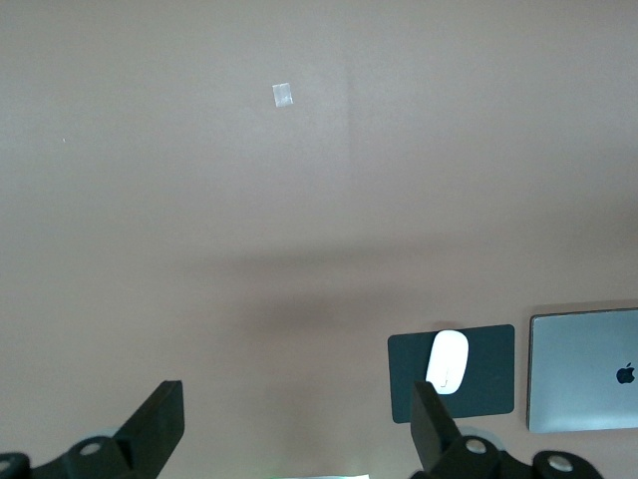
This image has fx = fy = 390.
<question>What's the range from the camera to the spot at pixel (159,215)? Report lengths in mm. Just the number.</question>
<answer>583</answer>
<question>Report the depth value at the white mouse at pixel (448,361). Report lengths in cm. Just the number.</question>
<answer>61.6</answer>
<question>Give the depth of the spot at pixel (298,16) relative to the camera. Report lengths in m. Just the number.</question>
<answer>0.525</answer>
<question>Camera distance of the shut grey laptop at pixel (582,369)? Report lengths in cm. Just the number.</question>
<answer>63.0</answer>
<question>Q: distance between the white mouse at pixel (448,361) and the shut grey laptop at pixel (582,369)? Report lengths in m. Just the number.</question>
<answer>0.229</answer>
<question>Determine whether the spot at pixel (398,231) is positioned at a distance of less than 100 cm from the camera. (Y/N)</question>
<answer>Y</answer>
